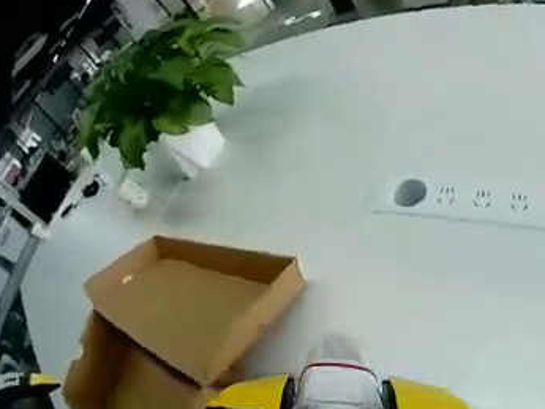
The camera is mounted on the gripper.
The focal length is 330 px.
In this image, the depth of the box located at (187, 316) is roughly 37.4cm.
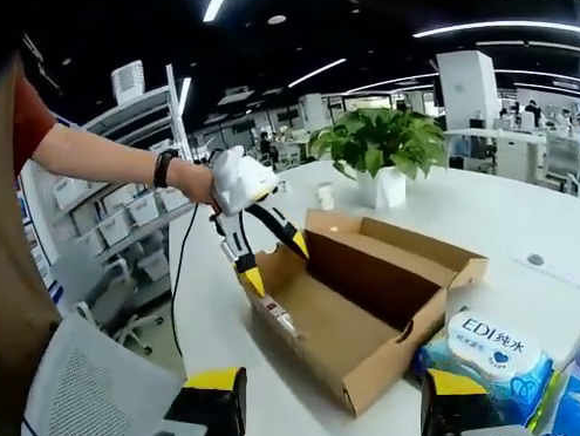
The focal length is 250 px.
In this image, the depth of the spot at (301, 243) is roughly 39.8cm.
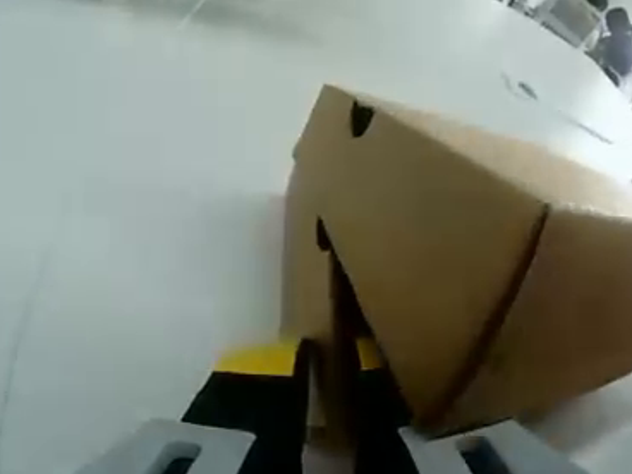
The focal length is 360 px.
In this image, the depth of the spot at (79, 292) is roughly 17.0cm.
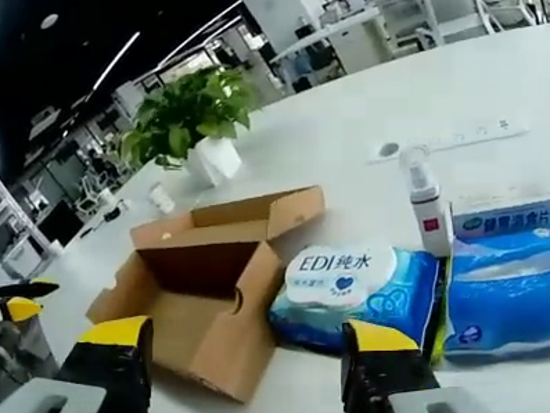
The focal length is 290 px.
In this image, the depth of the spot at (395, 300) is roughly 20.4cm.
